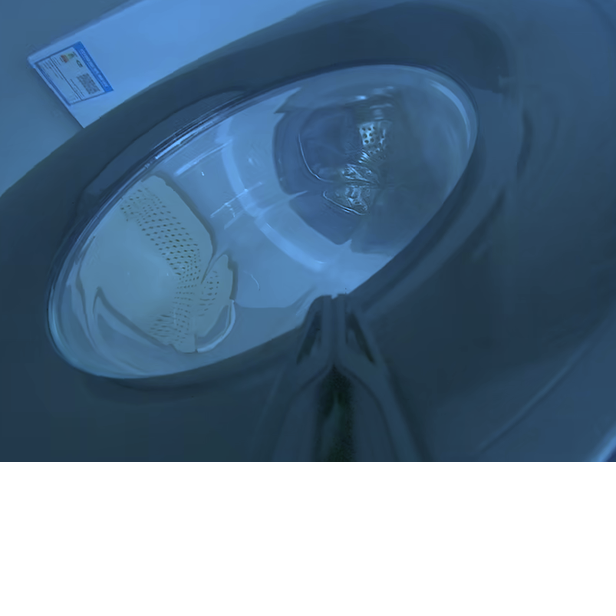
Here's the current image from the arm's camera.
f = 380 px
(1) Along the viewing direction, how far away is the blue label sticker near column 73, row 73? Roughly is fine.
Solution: 557 mm
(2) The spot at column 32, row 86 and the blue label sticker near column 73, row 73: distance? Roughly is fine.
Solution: 63 mm
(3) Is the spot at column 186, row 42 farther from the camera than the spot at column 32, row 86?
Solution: No
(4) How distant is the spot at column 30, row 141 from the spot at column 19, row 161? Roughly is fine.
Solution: 34 mm
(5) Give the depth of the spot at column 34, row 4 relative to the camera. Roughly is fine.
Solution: 564 mm
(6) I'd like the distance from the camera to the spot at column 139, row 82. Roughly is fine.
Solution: 526 mm
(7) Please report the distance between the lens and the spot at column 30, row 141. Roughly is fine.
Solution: 551 mm
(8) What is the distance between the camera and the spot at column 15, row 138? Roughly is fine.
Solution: 536 mm
